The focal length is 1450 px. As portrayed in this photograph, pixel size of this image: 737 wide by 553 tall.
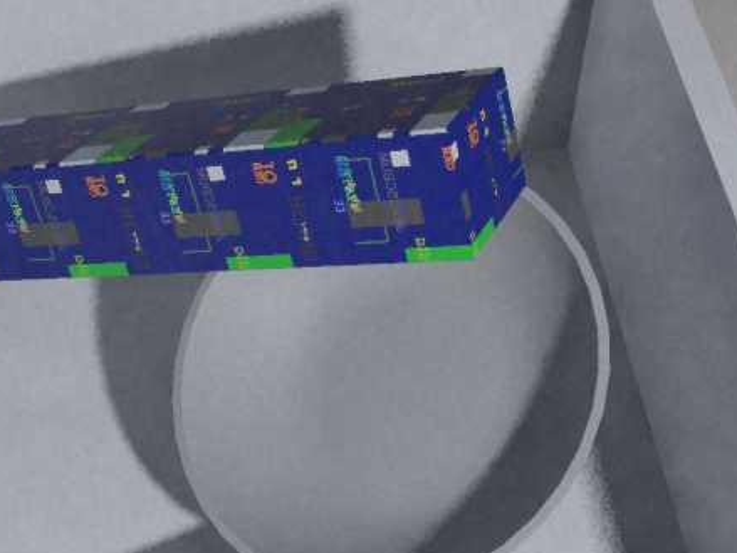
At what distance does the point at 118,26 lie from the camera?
513mm

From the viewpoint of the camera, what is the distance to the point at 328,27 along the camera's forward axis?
0.525 meters

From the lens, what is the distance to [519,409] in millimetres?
421

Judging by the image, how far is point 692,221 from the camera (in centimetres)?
43.6

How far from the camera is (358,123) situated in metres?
0.376

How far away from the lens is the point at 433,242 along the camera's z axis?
372 millimetres

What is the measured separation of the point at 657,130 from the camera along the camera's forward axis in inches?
18.28

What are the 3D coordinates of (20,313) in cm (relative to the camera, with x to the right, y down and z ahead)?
(-12.6, 1.3, 52.2)

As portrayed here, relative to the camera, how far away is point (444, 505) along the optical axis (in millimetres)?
419

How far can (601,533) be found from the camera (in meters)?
0.467
